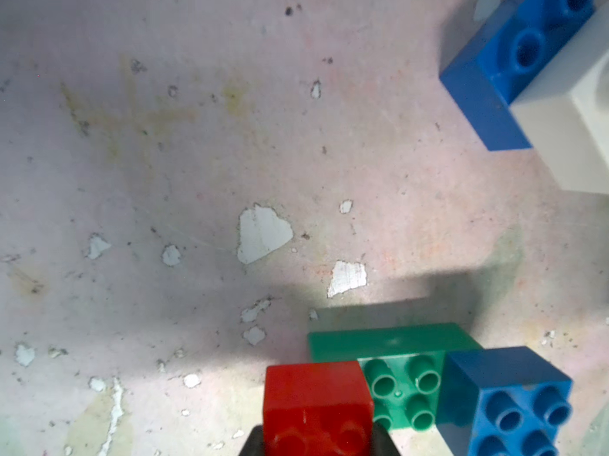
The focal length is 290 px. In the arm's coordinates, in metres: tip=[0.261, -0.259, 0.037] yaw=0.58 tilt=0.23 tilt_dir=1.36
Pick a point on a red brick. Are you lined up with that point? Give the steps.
Red brick: pixel (315, 398)
Spot straight below the gripper: (317, 428)
Error right in the image: about -0.002 m
Error up in the image: about 0.018 m
Image right, in the arm's axes = (cos(yaw), sin(yaw)) = (cos(0.58), sin(0.58)) = (0.836, 0.548)
Image up, in the arm's axes = (-sin(yaw), cos(yaw)) = (-0.548, 0.836)
Move = error right * image right + error up * image up = -0.002 * (0.836, 0.548) + 0.018 * (-0.548, 0.836) = (-0.012, 0.014) m
New position = tip + move = (0.261, -0.259) + (-0.012, 0.014) = (0.249, -0.245) m
Length of the move = sqrt((-0.012)^2 + 0.014^2) = 0.018 m
Lined up (within 0.02 m)? 0.018 < 0.02, so yes
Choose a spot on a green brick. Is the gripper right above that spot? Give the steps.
Green brick: pixel (401, 384)
Spot straight below the gripper: (317, 428)
Error right in the image: about 0.032 m
Error up in the image: about 0.007 m
Image right, in the arm's axes = (cos(yaw), sin(yaw)) = (cos(0.58), sin(0.58)) = (0.836, 0.548)
Image up, in the arm's axes = (-sin(yaw), cos(yaw)) = (-0.548, 0.836)
Move = error right * image right + error up * image up = 0.032 * (0.836, 0.548) + 0.007 * (-0.548, 0.836) = (0.023, 0.023) m
New position = tip + move = (0.261, -0.259) + (0.023, 0.023) = (0.284, -0.236) m
Length of the move = sqrt(0.023^2 + 0.023^2) = 0.033 m
Lined up (within 0.02 m)? 0.033 >= 0.02, so no
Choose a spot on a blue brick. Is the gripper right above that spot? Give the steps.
Blue brick: pixel (506, 407)
Spot straight below the gripper: (317, 428)
Error right in the image: about 0.054 m
Error up in the image: about 0.013 m
Image right, in the arm's axes = (cos(yaw), sin(yaw)) = (cos(0.58), sin(0.58)) = (0.836, 0.548)
Image up, in the arm's axes = (-sin(yaw), cos(yaw)) = (-0.548, 0.836)
Move = error right * image right + error up * image up = 0.054 * (0.836, 0.548) + 0.013 * (-0.548, 0.836) = (0.038, 0.040) m
New position = tip + move = (0.261, -0.259) + (0.038, 0.040) = (0.299, -0.219) m
Length of the move = sqrt(0.038^2 + 0.040^2) = 0.055 m
Lined up (within 0.02 m)? 0.055 >= 0.02, so no
